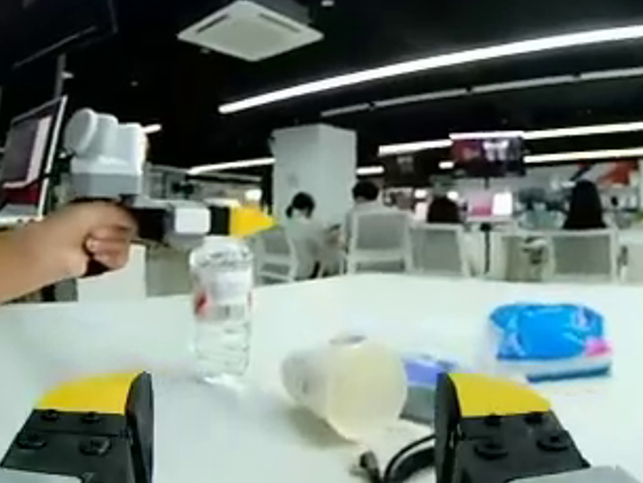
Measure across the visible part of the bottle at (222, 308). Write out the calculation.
Physical size ≈ 5.6 cm
Edge pixels: (192, 308), (251, 308)
Apparent size = 251 − 192 = 59 px
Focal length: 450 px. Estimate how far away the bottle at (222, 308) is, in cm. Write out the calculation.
Distance from the camera = focal length × physical size ÷ apparent size = 450 × 5.6 ÷ 59 = 42.7 cm
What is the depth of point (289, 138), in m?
5.558
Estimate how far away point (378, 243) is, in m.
3.307
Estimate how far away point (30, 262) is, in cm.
31.6
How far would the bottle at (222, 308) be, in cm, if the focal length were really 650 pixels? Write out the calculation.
Distance from the camera = focal length × physical size ÷ apparent size = 650 × 5.6 ÷ 59 = 61.7 cm
